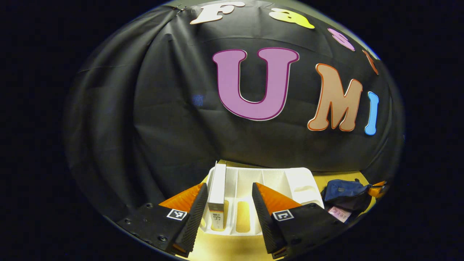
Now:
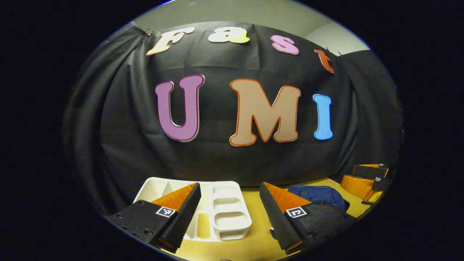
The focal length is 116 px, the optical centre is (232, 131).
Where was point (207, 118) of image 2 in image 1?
[290, 100]
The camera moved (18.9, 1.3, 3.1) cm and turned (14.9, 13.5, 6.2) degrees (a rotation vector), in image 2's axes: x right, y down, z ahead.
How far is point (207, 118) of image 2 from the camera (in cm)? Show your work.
Same point in image 1: (290, 100)
Lens distortion: too large to triangulate
Depth by eye ≈ 38.7 cm
